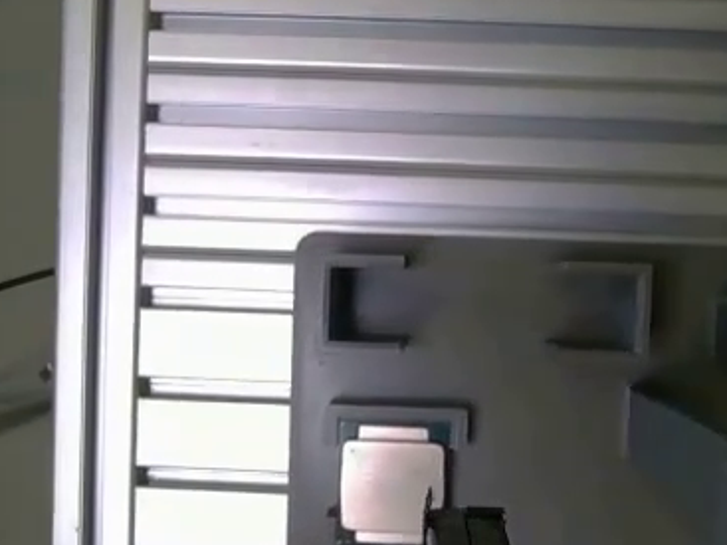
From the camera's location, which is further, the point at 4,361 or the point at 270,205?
the point at 4,361

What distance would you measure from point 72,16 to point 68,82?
2.8 centimetres

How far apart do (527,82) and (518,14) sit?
2.9 centimetres

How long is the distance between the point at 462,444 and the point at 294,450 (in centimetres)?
7.2

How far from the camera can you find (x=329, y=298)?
29.9cm

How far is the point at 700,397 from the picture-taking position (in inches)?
12.76

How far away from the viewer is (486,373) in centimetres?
32.9

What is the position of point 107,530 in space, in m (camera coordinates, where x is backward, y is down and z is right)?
(-0.347, 0.114, -0.113)

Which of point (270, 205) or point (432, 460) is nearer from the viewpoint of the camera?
point (432, 460)

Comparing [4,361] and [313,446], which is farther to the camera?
[4,361]

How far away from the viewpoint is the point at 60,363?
0.35 metres

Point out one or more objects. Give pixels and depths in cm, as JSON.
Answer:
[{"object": "grey fixture tray", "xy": [561, 411], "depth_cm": 32.7}, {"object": "cpu", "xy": [383, 486], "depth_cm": 31.8}]

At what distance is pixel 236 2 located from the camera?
34.4 centimetres

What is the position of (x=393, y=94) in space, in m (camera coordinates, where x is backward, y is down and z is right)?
(-0.339, -0.076, 0.013)

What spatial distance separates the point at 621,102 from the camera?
1.092 feet

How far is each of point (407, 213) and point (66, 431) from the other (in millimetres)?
177

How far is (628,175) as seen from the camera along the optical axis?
33.3 centimetres

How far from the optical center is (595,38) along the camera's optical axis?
33.3cm
